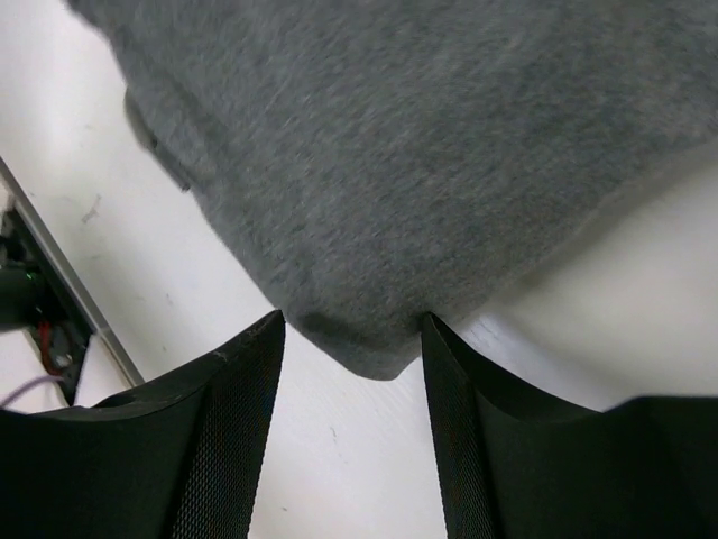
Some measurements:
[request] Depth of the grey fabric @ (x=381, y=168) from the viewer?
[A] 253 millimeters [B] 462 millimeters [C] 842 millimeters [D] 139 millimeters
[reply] [D]
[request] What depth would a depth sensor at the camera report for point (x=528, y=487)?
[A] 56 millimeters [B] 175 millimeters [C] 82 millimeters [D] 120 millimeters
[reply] [A]
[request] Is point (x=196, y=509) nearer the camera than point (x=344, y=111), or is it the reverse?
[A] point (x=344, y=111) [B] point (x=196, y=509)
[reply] [B]
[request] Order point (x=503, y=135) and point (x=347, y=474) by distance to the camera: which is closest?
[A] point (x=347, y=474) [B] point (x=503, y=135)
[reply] [B]
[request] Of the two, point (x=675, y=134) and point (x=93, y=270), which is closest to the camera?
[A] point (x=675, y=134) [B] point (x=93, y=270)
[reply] [A]
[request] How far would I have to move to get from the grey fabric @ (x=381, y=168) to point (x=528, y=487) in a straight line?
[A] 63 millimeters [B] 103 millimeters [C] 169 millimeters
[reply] [B]
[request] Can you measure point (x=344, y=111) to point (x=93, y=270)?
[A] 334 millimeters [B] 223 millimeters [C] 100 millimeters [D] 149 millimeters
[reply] [A]
